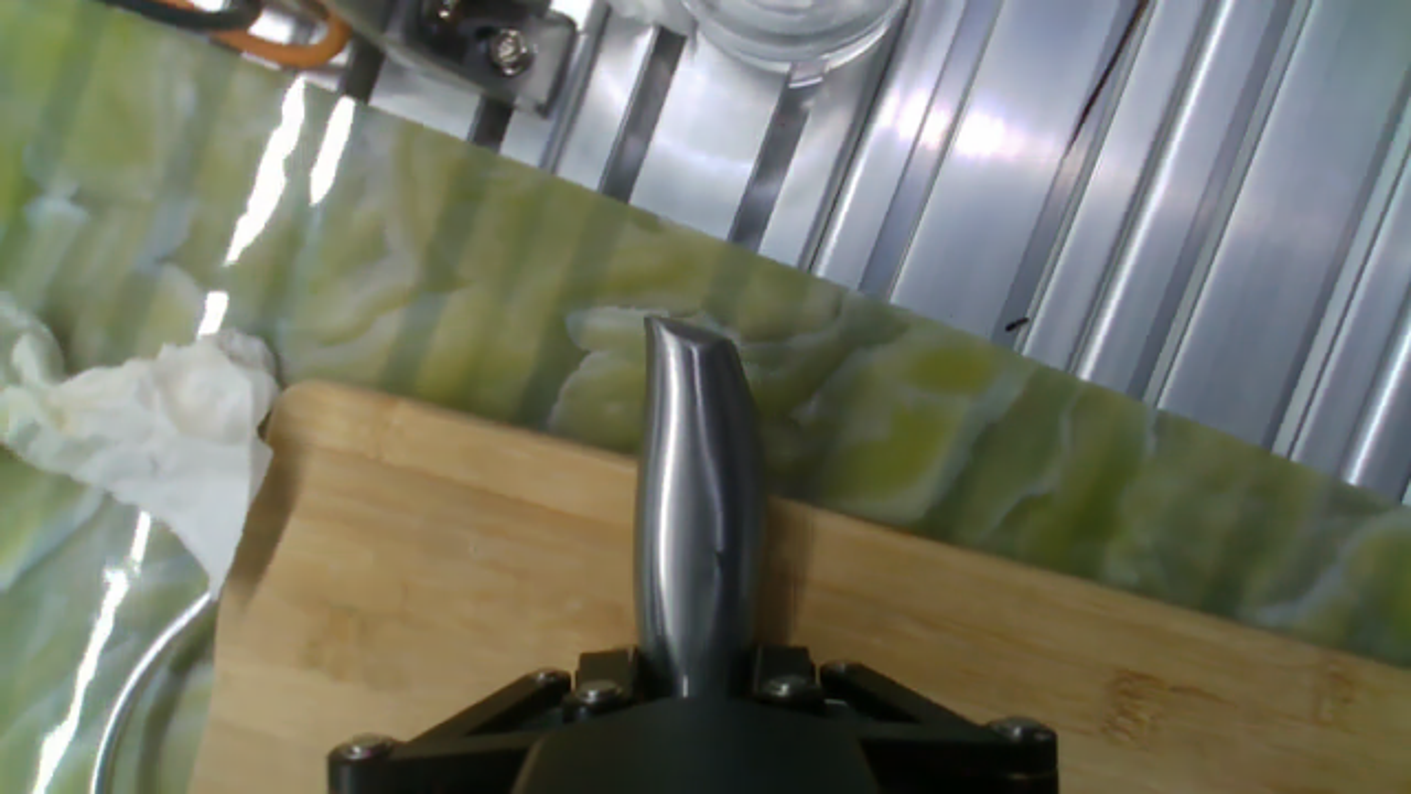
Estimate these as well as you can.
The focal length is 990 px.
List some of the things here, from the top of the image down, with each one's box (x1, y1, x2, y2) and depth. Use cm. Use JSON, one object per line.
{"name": "white crumpled tissue", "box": [0, 291, 278, 593], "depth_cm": 27.1}
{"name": "wooden cutting board", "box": [194, 384, 1411, 794], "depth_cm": 27.1}

